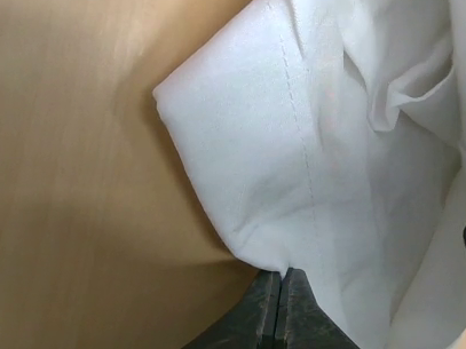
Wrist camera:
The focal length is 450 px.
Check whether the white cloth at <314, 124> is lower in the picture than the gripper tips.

No.

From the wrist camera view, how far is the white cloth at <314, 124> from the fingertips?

The fingertips are 0.051 m from the white cloth at <314, 124>.

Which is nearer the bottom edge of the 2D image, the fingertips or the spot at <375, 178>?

The fingertips are closer to the bottom edge than the spot at <375, 178>.

